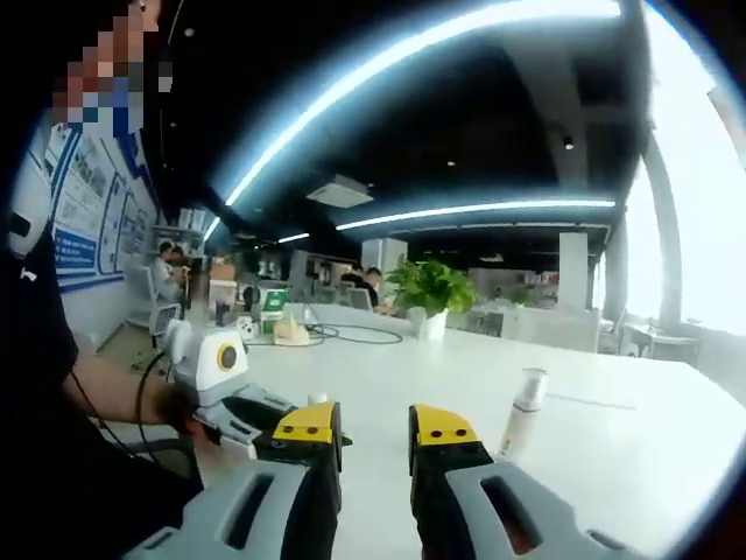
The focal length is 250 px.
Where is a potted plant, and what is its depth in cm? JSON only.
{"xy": [431, 291], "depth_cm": 89.4}
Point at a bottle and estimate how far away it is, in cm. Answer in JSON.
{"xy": [527, 403], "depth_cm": 20.8}
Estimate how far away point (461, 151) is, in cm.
259.2
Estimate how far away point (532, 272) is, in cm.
475.1
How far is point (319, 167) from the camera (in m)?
3.273
